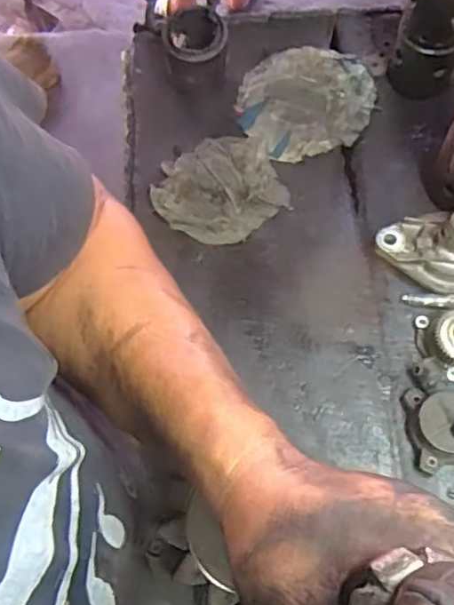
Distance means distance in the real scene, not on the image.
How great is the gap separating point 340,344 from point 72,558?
1.471 feet

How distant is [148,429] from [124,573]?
0.096 m

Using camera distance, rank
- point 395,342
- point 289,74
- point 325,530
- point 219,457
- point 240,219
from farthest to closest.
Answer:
point 289,74
point 240,219
point 395,342
point 219,457
point 325,530

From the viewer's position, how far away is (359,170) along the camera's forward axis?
0.821 m

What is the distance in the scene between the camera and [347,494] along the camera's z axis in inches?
9.77

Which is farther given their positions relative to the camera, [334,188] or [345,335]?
[334,188]

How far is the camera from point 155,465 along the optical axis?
16.28 inches

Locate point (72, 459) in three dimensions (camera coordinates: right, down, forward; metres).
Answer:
(-0.080, 0.082, 0.325)

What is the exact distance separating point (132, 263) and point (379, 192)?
493 mm

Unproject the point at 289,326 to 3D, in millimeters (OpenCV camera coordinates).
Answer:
(73, 28, 726)

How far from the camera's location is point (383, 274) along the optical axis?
73.7cm

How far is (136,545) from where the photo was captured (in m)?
0.385

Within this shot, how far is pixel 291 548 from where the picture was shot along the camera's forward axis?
24.0 cm

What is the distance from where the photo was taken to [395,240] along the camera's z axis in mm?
715

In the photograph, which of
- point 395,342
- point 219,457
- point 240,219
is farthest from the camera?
point 240,219

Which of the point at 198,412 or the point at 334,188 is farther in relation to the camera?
the point at 334,188

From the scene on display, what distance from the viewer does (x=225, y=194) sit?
781 mm

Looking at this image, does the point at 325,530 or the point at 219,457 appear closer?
the point at 325,530

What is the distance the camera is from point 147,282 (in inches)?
15.33

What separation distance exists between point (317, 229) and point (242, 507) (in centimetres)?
54.1

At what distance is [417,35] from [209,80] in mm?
260

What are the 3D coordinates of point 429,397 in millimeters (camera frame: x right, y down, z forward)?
(213, 100, 646)

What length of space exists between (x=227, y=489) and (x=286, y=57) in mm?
719
